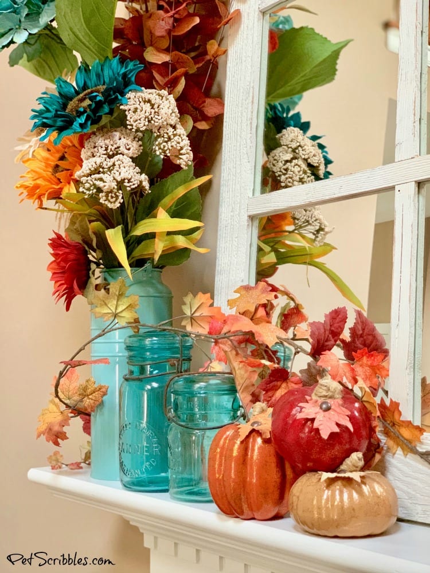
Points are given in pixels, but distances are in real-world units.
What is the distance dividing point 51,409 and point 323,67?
0.57 metres

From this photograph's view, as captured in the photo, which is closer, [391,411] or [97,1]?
[391,411]

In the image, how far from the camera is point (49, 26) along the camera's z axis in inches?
37.6

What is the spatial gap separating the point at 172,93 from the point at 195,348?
0.38 metres

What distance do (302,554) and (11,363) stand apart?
30.0 inches

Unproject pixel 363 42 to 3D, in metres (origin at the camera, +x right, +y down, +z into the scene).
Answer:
(0.17, -0.28, 0.74)

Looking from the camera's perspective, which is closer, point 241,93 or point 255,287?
point 255,287

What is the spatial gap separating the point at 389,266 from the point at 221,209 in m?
0.29

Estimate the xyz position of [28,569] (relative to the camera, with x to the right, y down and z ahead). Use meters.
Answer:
(-0.32, 0.49, 1.11)

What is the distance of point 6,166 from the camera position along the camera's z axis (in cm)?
120

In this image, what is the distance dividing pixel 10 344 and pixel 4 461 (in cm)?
21

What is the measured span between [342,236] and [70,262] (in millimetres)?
378

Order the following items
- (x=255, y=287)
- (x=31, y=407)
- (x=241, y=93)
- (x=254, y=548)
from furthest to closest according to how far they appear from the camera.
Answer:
(x=31, y=407) → (x=241, y=93) → (x=255, y=287) → (x=254, y=548)

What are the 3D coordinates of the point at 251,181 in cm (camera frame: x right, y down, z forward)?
(5, -14, 86)

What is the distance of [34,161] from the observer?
901 mm

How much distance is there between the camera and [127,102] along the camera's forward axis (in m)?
0.82

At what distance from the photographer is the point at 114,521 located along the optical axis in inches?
44.0

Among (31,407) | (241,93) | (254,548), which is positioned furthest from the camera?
(31,407)

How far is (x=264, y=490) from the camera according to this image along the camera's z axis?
60 cm

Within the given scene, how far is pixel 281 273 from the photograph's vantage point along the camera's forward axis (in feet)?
2.66

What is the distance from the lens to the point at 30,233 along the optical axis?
1.20m

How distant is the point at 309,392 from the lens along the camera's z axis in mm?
599

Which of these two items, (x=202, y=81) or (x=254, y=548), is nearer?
(x=254, y=548)
